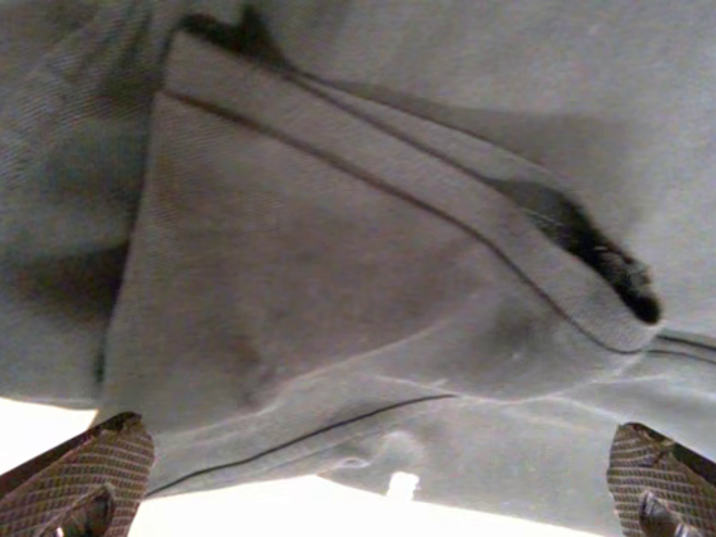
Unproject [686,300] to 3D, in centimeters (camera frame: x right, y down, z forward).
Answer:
(12.0, 1.2, 17.0)

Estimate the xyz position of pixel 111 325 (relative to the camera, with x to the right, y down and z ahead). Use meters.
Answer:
(-0.087, 0.020, 0.175)

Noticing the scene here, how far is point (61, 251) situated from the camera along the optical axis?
0.534ft

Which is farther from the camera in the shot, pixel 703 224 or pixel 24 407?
pixel 24 407

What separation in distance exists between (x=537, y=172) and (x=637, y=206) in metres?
0.037

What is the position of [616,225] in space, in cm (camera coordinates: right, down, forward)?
(8.6, -1.4, 15.6)

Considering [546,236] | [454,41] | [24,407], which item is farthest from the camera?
[24,407]

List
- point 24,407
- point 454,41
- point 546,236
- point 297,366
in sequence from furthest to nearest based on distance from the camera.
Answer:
point 24,407 > point 297,366 > point 546,236 > point 454,41

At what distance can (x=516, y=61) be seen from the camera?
0.434 ft

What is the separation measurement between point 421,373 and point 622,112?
10.8 centimetres

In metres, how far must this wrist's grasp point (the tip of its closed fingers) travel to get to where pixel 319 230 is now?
0.081

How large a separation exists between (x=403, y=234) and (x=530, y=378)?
0.224ft

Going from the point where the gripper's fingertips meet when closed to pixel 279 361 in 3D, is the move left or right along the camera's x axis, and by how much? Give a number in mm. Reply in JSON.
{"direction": "left", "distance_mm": 32}

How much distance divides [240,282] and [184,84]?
0.211 feet

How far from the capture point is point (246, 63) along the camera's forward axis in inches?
5.27

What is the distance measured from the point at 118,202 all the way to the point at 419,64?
102mm

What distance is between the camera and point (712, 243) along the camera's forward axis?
15.8 centimetres

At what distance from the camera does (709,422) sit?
199 millimetres

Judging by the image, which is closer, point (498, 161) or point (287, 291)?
point (498, 161)

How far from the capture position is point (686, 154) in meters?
0.143

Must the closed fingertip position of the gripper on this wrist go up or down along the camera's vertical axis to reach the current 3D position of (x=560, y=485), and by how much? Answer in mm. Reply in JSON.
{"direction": "down", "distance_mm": 68}

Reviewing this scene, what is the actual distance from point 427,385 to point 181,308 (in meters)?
0.093

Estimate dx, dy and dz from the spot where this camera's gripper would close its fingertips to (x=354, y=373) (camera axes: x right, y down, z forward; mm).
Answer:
(-5, 5, 86)

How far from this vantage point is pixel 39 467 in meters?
0.071

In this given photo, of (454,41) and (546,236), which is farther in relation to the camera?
(546,236)

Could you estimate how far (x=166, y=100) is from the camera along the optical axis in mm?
139

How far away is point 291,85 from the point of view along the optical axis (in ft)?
0.447
